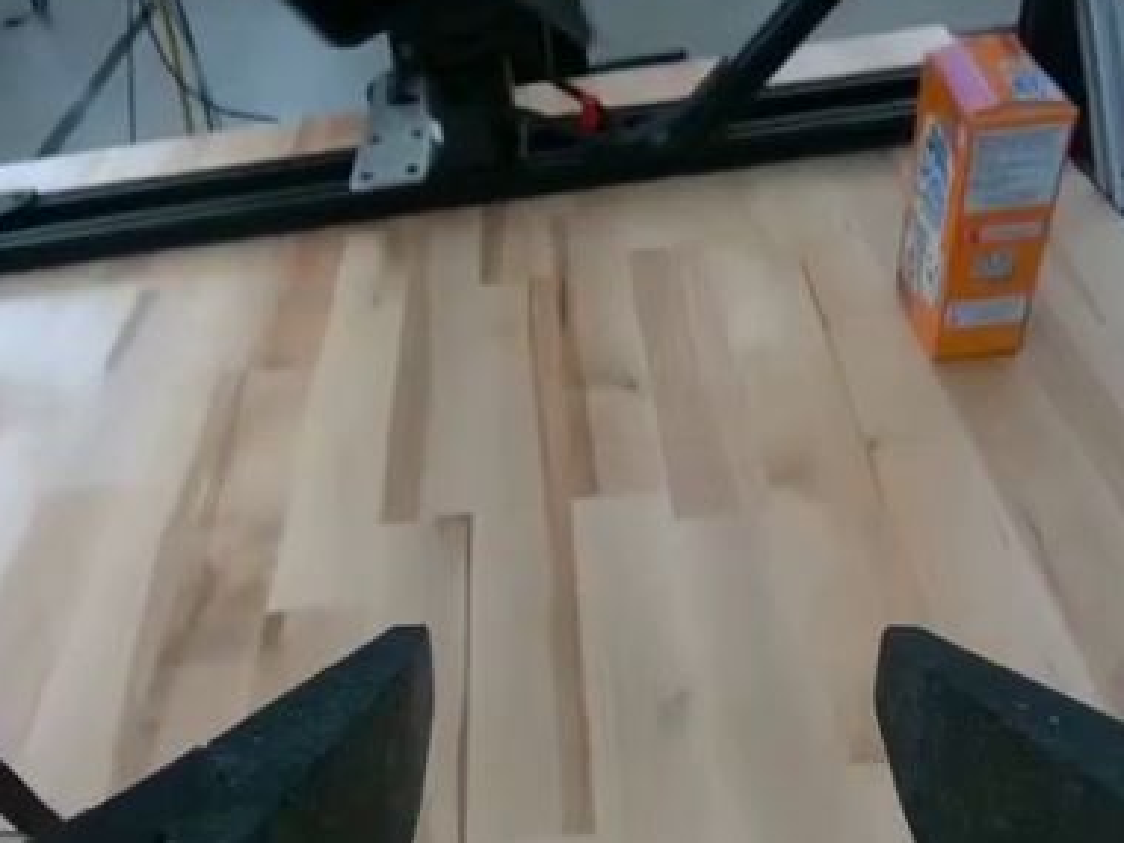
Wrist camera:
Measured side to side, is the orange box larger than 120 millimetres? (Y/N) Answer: N.
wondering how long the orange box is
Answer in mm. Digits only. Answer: 139
